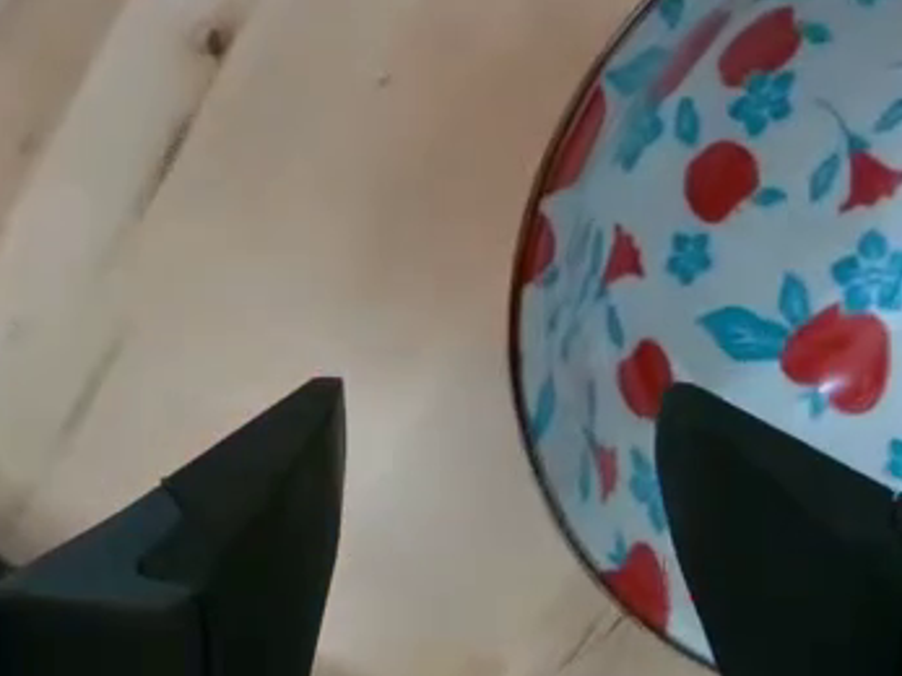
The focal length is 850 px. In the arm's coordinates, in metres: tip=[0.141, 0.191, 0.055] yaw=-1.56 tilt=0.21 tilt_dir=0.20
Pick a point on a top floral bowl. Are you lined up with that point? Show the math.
Top floral bowl: at (898, 206)
Spot straight below the gripper: (504, 338)
Gap right in the picture ≈ 0.070 m
Gap up in the picture ≈ 0.026 m
Picture right, in the arm's axes = (cos(yaw), sin(yaw)) = (cos(-1.56), sin(-1.56)) = (0.011, -1.000)
Picture up, in the arm's axes = (-sin(yaw), cos(yaw)) = (1.000, 0.011)
Move = gap right × picture right + gap up × picture up = 0.070 × (0.011, -1.000) + 0.026 × (1.000, 0.011) = (0.027, -0.070) m
New position = tip + move = (0.141, 0.191) + (0.027, -0.070) = (0.168, 0.121) m
Length of the move = √(0.027² + (-0.070)²) = 0.075 m
Lined up (within 0.02 m)? 0.075 ≥ 0.02, so no
